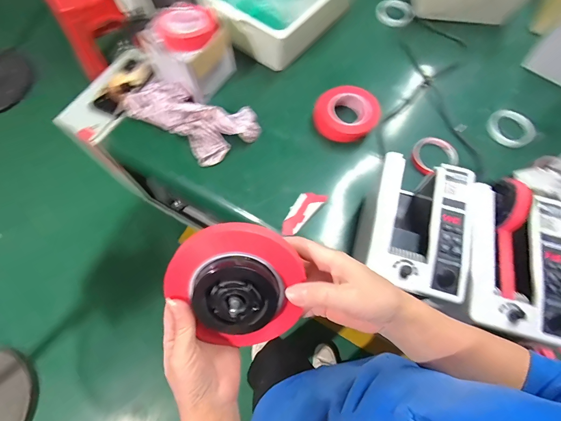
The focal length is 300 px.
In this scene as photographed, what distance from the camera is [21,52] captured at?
162.5 cm

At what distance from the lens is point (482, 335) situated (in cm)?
29.4

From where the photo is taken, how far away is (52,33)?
166.7cm

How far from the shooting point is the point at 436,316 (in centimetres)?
28.1

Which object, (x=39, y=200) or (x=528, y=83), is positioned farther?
(x=39, y=200)

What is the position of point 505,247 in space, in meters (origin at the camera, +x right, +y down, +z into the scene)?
(0.323, 0.053, 0.432)

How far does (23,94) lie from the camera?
157.7 centimetres

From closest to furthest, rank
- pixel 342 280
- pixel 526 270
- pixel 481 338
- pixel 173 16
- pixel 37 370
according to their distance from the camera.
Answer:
pixel 342 280 → pixel 481 338 → pixel 526 270 → pixel 173 16 → pixel 37 370

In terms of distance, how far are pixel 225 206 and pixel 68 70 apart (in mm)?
1580

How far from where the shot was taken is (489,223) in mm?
435

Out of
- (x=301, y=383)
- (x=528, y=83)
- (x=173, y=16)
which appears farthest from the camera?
(x=528, y=83)

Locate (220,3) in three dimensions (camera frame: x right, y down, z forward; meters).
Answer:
(-0.132, -0.454, 0.663)

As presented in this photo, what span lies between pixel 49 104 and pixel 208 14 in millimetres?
1390

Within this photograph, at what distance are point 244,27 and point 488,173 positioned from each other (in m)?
0.610

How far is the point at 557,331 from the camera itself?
0.377 metres

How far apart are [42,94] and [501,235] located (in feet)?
6.643

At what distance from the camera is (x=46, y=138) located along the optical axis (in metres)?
1.486

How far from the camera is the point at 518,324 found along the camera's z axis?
0.380 metres

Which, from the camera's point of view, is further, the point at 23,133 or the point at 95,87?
the point at 23,133

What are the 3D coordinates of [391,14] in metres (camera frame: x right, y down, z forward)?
(0.295, -0.521, 0.801)

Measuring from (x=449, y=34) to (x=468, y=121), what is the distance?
0.289 metres

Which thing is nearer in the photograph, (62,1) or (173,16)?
(173,16)

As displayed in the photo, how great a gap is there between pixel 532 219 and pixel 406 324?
324 mm
